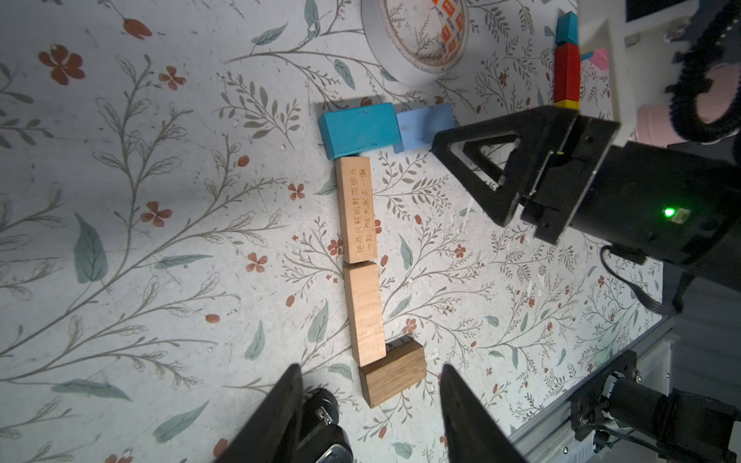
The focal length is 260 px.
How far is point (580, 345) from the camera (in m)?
0.391
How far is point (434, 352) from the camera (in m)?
0.257
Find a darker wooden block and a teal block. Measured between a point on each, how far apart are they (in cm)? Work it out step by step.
Darker wooden block: pixel (393, 372), depth: about 21.8 cm
Teal block: pixel (361, 130), depth: about 19.1 cm
Gap across the image: about 18.3 cm
Depth gap = 21.8 - 19.1 = 2.7 cm
Distance = sqrt(gap across the image^2 + depth gap^2) = sqrt(18.3^2 + 2.7^2) = 18.5 cm
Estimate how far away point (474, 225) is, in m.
0.271
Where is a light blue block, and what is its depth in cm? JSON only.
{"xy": [423, 126], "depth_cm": 21.5}
